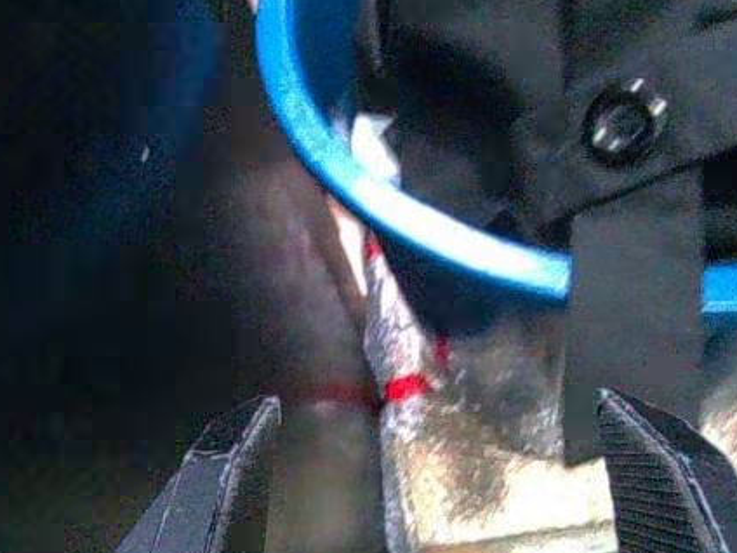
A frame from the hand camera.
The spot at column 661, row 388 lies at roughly 19.1cm from the camera.
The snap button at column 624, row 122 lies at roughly 19.7cm from the camera.
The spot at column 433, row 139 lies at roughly 27.1cm from the camera.
